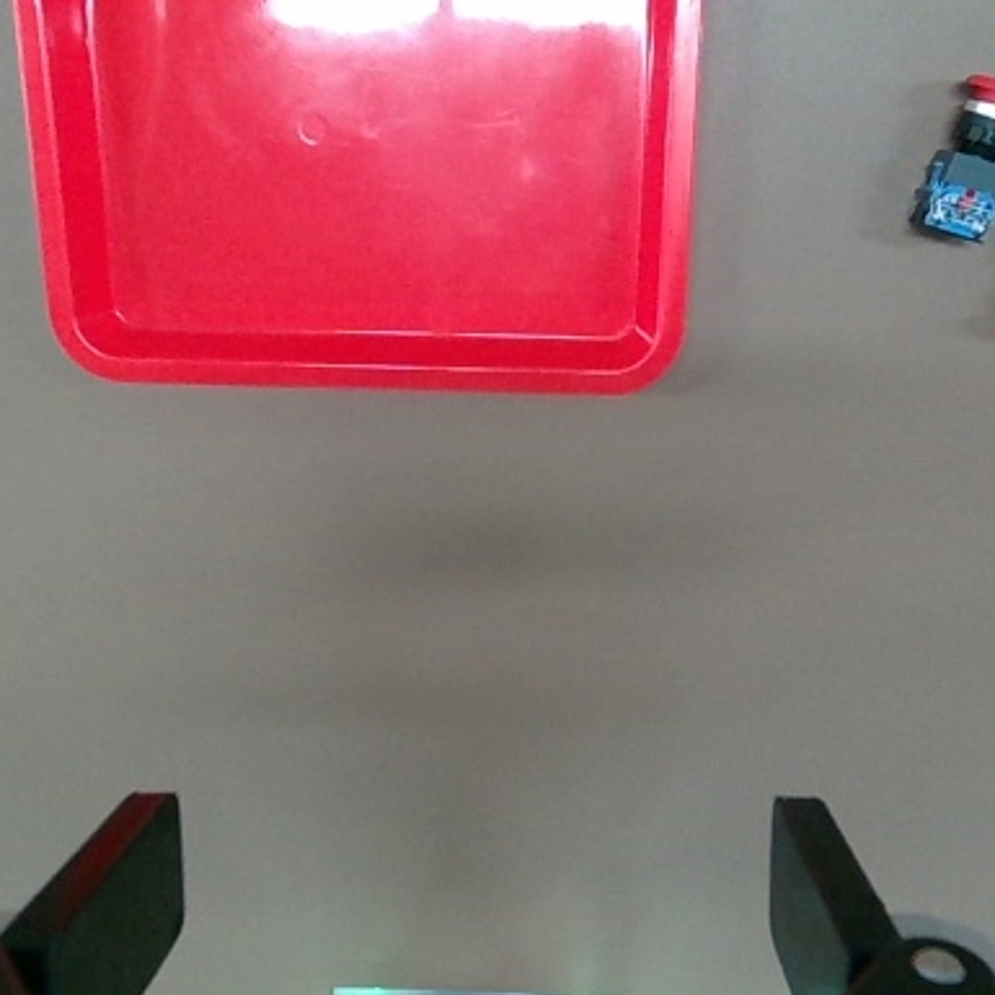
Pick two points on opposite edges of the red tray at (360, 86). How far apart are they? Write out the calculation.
Actual size ≈ 32.7 cm
Opposite edges: (27, 102), (693, 117)
Size in the image = √((693 − 27)² + (117 − 102)²) = 666 px
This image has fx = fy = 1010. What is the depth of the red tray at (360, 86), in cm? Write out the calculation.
Depth = focal length × actual size ÷ size in the image = 1010 × 32.7 ÷ 666 = 49.6 cm
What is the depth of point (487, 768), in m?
0.623
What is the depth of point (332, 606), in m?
0.593
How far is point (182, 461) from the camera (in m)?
0.569
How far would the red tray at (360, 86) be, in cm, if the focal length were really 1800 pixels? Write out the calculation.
Depth = focal length × actual size ÷ size in the image = 1800 × 32.7 ÷ 666 = 88.4 cm
